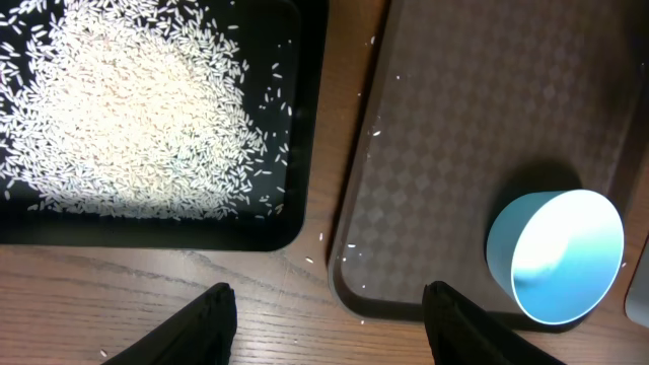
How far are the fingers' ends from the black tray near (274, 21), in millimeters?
208 millimeters

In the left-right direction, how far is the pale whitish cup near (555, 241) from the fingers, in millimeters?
227 millimeters to the right

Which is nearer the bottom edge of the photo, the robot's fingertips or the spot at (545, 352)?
the spot at (545, 352)

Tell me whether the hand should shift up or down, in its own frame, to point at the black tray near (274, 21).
up

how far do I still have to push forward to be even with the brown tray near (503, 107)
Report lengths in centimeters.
22.2 centimeters

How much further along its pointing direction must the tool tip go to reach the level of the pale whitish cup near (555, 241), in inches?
7.7 inches

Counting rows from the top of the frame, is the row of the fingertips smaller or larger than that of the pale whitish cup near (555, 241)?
larger

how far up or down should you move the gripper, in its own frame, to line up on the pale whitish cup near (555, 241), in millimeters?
123 millimeters down

